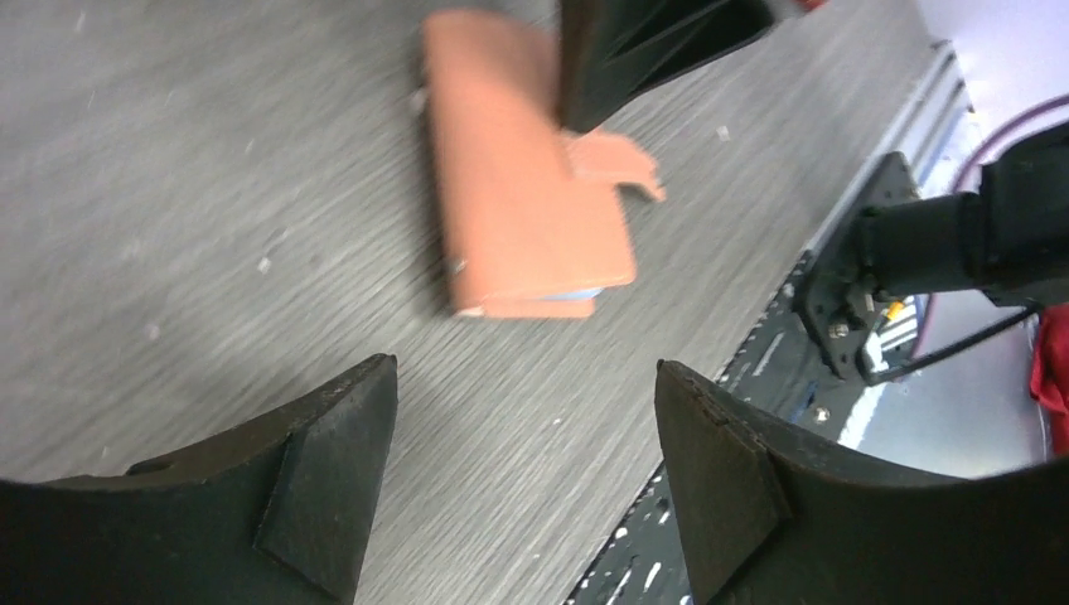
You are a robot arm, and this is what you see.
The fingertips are 5.7 cm off the table.
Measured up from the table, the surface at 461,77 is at 2.0 cm.
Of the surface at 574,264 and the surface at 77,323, the surface at 574,264 is higher.
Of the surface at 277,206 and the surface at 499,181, the surface at 499,181 is higher.
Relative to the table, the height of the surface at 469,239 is 2.5 cm.
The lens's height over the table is 18.2 cm.
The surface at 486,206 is 2.7 cm above the table.
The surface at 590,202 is 2.8 cm above the table.
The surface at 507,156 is 2.6 cm above the table.
